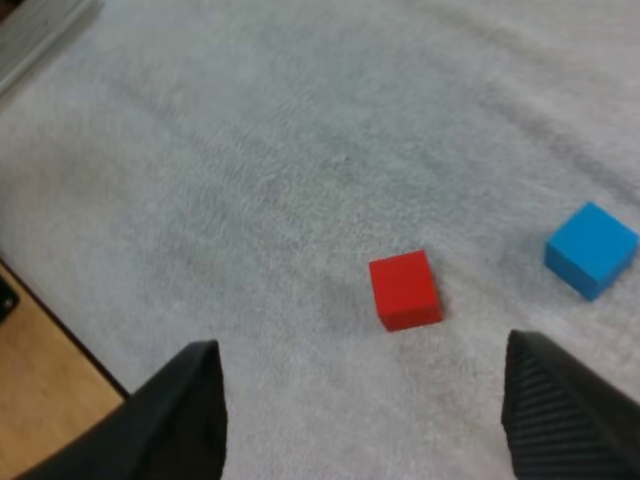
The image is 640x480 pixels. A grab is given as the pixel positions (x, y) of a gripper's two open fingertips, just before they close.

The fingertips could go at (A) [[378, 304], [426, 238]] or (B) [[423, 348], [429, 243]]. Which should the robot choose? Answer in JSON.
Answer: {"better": "B", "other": "finger_hits_object"}

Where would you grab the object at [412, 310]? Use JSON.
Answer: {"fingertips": [[365, 306], [453, 286]]}

